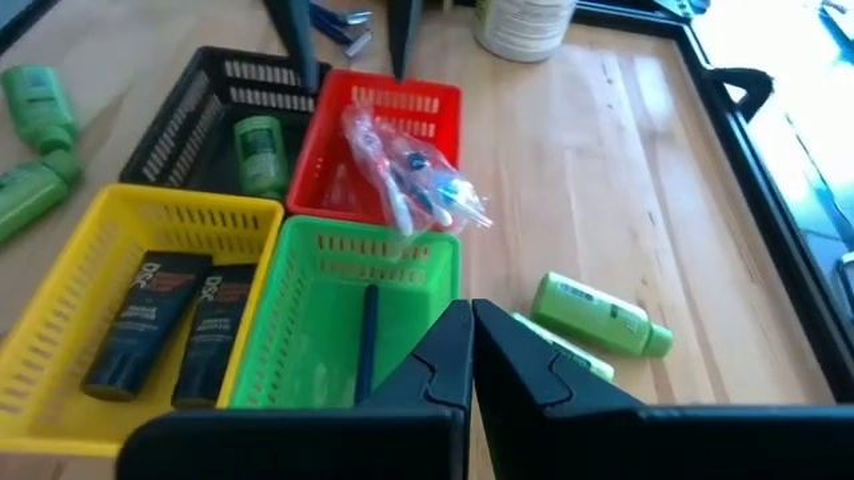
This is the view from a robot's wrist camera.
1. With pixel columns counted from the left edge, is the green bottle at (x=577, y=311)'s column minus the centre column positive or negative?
Positive.
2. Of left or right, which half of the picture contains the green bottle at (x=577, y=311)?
Right.
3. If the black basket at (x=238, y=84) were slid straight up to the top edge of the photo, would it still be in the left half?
Yes.
